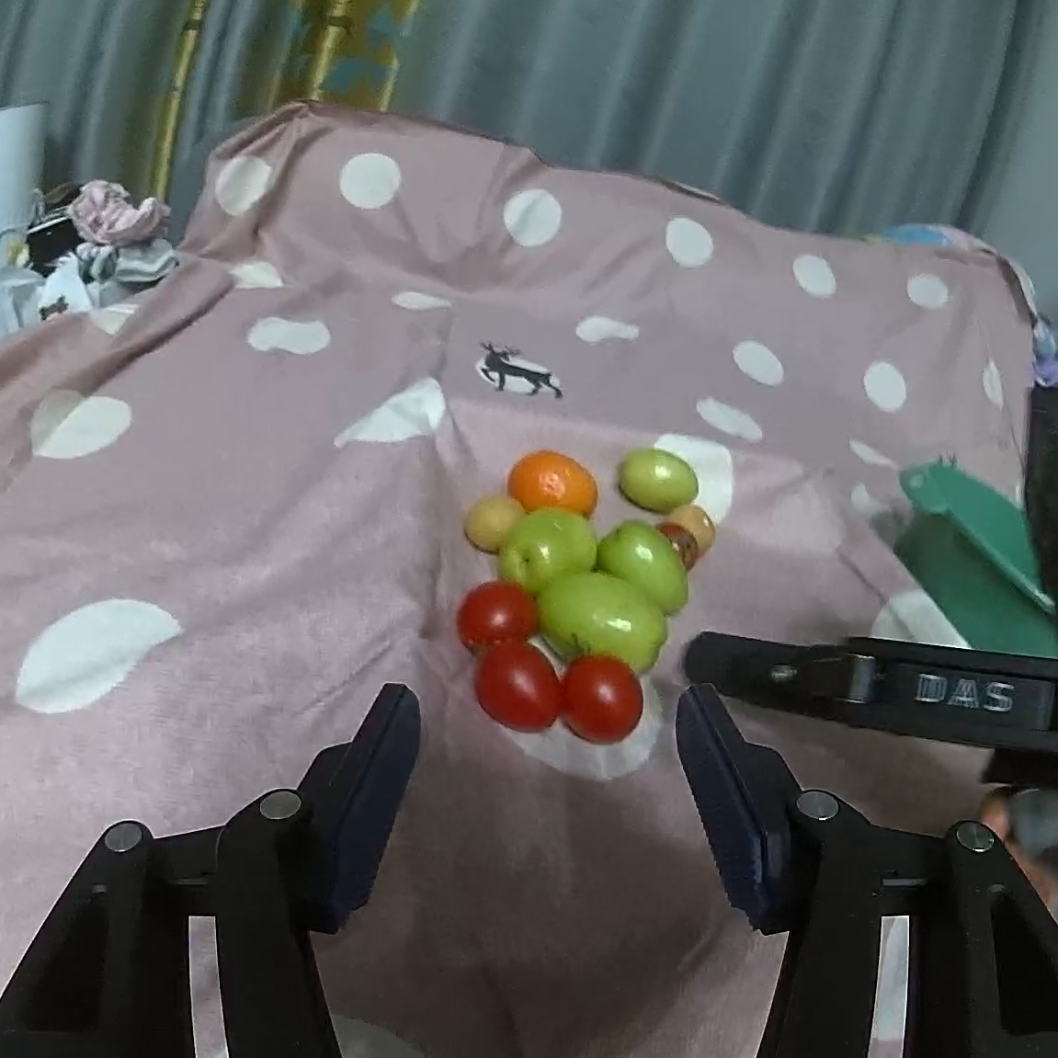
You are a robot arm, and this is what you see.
Input: After exchanging the positions of the orange at (546, 478) and the red tomato at (602, 701), would the camera see the red tomato at (602, 701) as the nearer of the two?
Output: No.
Input: Which of the red tomato at (602, 701) or the orange at (546, 478) sits with a smaller gap to the image's upper border?
Output: The orange.
Input: Compared with the red tomato at (602, 701), does the orange at (546, 478) need the focus ring turned more toward minimum focus?
Output: No.
